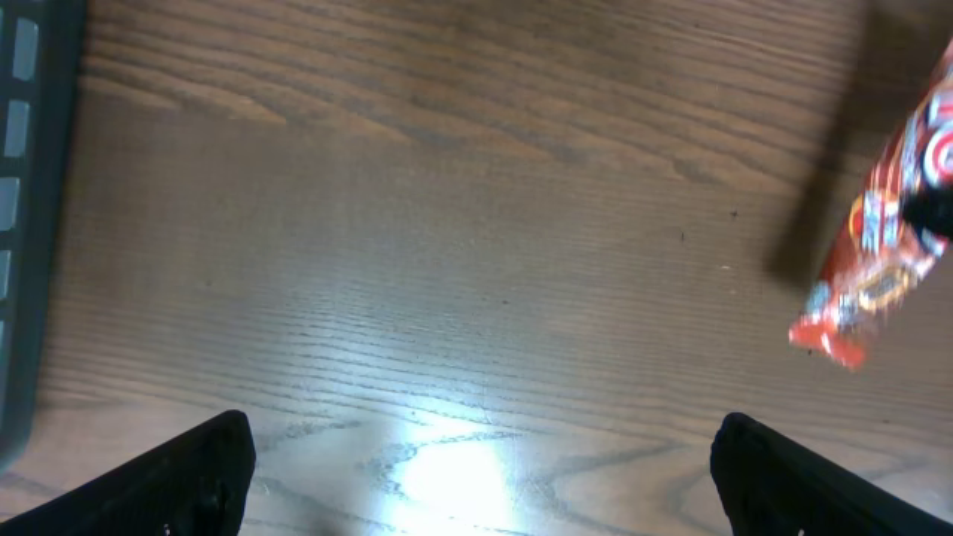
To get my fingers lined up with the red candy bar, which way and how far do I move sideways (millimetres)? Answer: Right 222 millimeters.
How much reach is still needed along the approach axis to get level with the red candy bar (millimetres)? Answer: About 169 millimeters.
